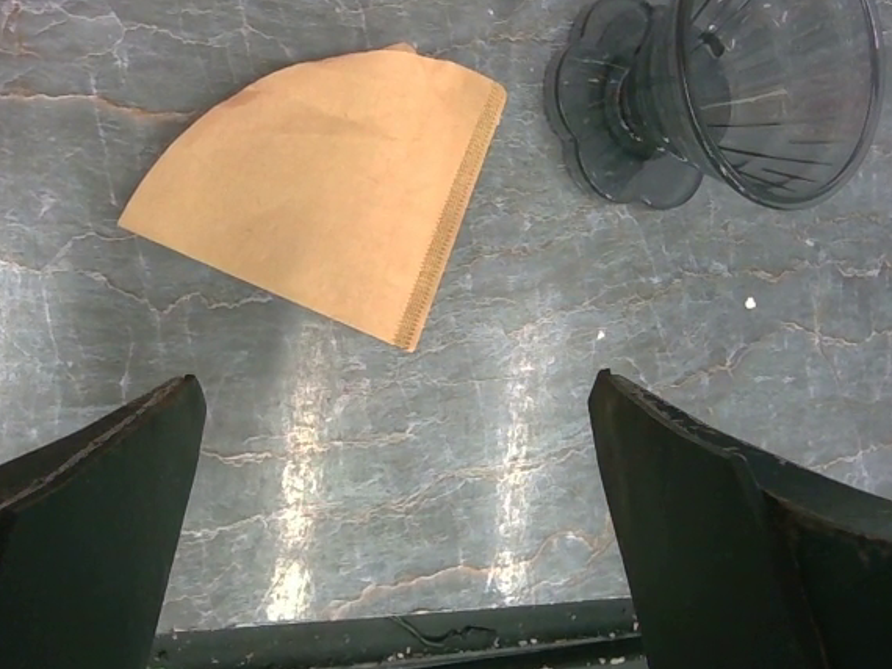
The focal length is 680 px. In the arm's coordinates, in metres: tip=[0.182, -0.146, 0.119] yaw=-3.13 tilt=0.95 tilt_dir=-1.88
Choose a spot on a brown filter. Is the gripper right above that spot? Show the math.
Brown filter: pixel (326, 207)
Spot straight below the gripper: (277, 359)
Offset right in the picture ≈ 0.017 m
Offset up in the picture ≈ 0.057 m
Picture right, in the arm's axes = (cos(yaw), sin(yaw)) = (cos(-3.13), sin(-3.13)) = (-1.000, -0.012)
Picture up, in the arm's axes = (-sin(yaw), cos(yaw)) = (0.012, -1.000)
Move = offset right × picture right + offset up × picture up = 0.017 × (-1.000, -0.012) + 0.057 × (0.012, -1.000) = (-0.016, -0.057) m
Goal = tip + move = (0.182, -0.146) + (-0.016, -0.057) = (0.166, -0.203) m
Distance to move = √((-0.016)² + (-0.057)²) = 0.059 m
Lined up (within 0.02 m)? 0.059 ≥ 0.02, so no
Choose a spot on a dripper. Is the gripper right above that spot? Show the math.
Dripper: pixel (748, 66)
Spot straight below the gripper: (277, 359)
Offset right in the picture ≈ 0.188 m
Offset up in the picture ≈ 0.122 m
Picture right, in the arm's axes = (cos(yaw), sin(yaw)) = (cos(-3.13), sin(-3.13)) = (-1.000, -0.012)
Picture up, in the arm's axes = (-sin(yaw), cos(yaw)) = (0.012, -1.000)
Move = offset right × picture right + offset up × picture up = 0.188 × (-1.000, -0.012) + 0.122 × (0.012, -1.000) = (-0.187, -0.124) m
Goal = tip + move = (0.182, -0.146) + (-0.187, -0.124) = (-0.005, -0.270) m
Distance to move = √((-0.187)² + (-0.124)²) = 0.224 m
Lined up (within 0.02 m)? 0.224 ≥ 0.02, so no
